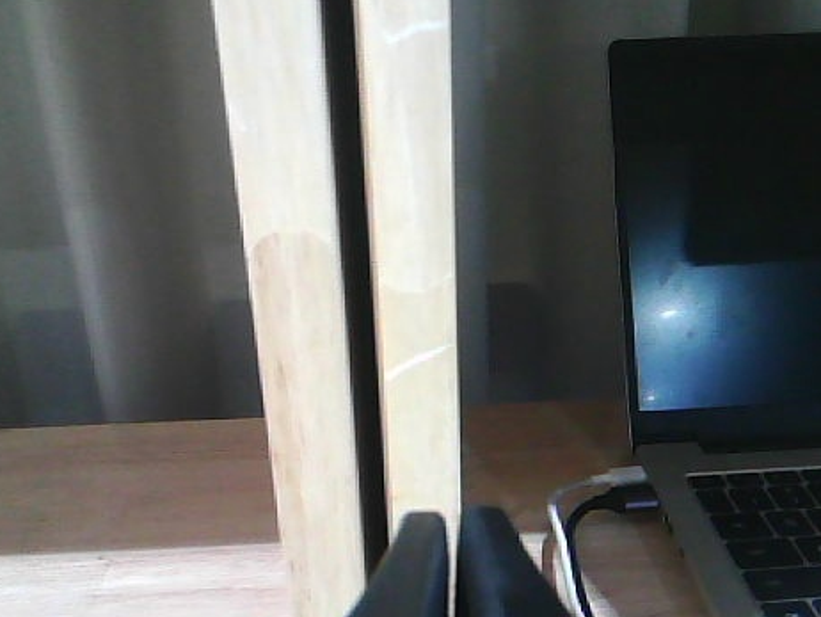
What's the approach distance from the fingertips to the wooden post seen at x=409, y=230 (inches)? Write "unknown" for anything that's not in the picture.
2.0 inches
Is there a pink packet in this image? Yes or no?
No
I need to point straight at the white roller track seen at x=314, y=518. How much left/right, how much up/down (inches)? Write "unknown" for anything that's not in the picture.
unknown
